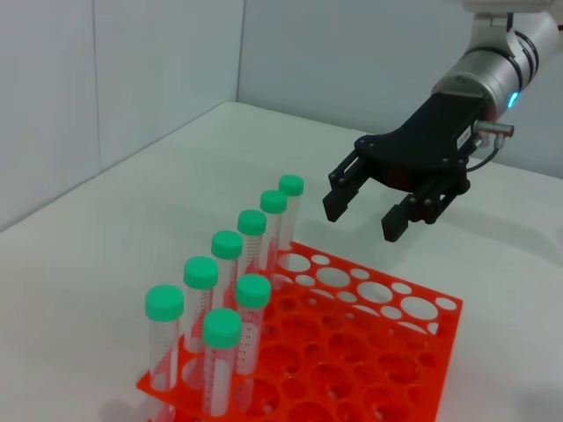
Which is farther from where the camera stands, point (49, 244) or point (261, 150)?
point (261, 150)

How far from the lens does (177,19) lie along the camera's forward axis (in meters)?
0.714

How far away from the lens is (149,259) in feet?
1.673

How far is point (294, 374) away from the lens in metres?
0.338

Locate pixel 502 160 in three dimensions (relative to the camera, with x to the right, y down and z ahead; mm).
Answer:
(370, -87, 882)

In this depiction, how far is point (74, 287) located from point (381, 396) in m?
0.271

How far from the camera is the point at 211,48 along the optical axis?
830mm

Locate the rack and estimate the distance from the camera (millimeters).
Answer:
[369, 334], 387 millimeters

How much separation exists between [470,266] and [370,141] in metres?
0.238

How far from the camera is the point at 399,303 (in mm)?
422

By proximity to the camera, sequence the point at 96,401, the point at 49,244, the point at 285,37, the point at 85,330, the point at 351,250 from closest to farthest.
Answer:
the point at 96,401
the point at 85,330
the point at 49,244
the point at 351,250
the point at 285,37

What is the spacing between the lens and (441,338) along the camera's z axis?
15.58 inches

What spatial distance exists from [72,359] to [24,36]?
0.293 m

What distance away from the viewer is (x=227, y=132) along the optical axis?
82.8 centimetres

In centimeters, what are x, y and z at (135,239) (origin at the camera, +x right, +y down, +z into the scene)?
(-13.9, 2.6, 53.6)

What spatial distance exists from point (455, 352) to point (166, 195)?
352mm

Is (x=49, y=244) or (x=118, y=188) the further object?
(x=118, y=188)

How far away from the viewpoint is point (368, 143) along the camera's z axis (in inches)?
16.82

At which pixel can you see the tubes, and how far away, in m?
(226, 246), 0.342 m
